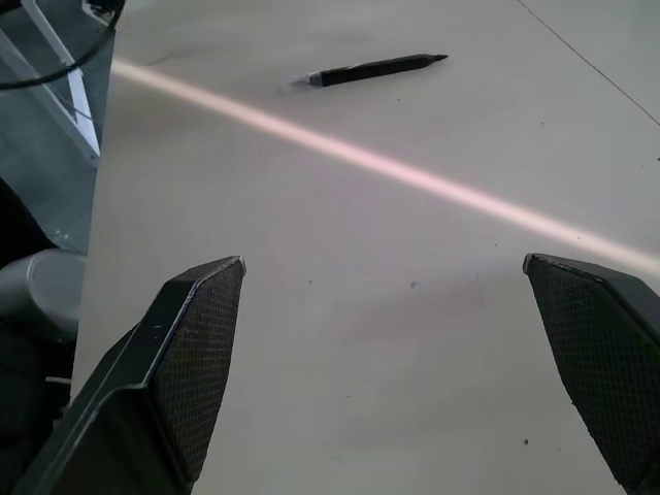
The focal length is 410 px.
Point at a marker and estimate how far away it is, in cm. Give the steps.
Location: (371, 69)
Edges: (291, 84), (446, 57)
Size in pixels = √((446 − 291)² + (84 − 57)²) = 157 px
Physical size ≈ 13.4 cm
Distance = focal length × physical size / size in pixels = 410 × 13.4 / 157 = 35.0 cm
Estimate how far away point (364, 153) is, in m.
0.29
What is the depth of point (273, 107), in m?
0.33
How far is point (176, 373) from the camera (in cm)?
6.3
